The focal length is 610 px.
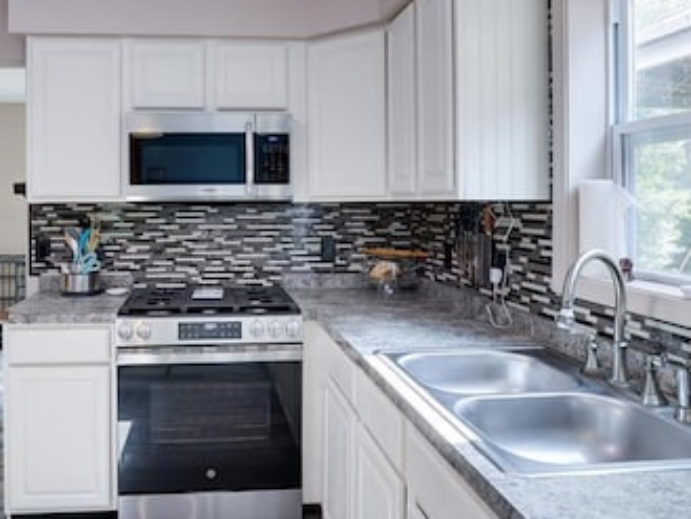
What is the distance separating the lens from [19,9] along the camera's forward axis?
8.23 feet

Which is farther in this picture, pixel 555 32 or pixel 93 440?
pixel 93 440

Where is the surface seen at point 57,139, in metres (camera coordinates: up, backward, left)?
(0.55, -2.65, 1.34)

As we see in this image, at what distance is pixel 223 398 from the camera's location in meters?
2.54

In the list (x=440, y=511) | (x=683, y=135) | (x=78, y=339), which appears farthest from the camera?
(x=78, y=339)

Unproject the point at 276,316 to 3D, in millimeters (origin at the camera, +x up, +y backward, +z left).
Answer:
(-228, -2570, 302)

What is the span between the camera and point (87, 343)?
2.45 metres

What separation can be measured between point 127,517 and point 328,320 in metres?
1.16

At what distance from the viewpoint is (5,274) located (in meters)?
5.85

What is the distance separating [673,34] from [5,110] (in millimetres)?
6117

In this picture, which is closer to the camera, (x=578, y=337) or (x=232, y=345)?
(x=578, y=337)

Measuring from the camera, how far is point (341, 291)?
3207 millimetres

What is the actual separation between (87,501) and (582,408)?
1.99 m

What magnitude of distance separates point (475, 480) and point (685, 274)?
0.96 meters

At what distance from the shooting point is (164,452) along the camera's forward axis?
2.50m

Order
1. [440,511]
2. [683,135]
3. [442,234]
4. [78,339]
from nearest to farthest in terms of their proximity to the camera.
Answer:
[440,511] → [683,135] → [78,339] → [442,234]

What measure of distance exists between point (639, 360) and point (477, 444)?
0.69 meters

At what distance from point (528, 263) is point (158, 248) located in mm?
1807

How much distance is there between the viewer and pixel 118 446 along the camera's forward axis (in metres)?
2.49

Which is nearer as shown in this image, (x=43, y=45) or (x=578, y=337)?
(x=578, y=337)

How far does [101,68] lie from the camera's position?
2673mm

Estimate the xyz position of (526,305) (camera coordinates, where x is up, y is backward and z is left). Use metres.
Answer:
(-0.15, -2.24, -0.60)

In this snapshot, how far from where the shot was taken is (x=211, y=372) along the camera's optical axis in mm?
2516
